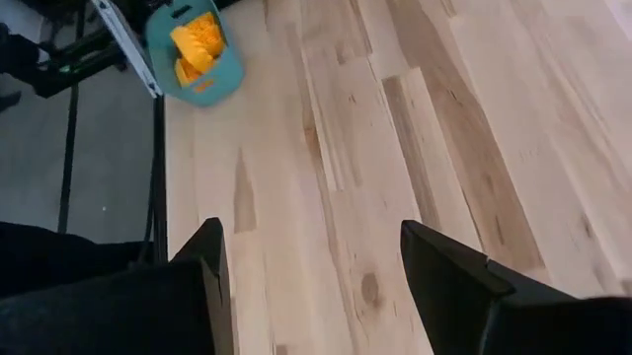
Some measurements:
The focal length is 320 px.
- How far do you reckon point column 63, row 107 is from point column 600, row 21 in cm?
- 260 centimeters.
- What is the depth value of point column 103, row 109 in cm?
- 188 centimeters.
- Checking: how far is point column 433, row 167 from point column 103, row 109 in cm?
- 214 centimeters.
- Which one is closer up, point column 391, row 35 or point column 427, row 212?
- Point column 427, row 212.
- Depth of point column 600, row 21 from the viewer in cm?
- 30 centimeters.
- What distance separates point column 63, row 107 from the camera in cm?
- 203 centimeters.
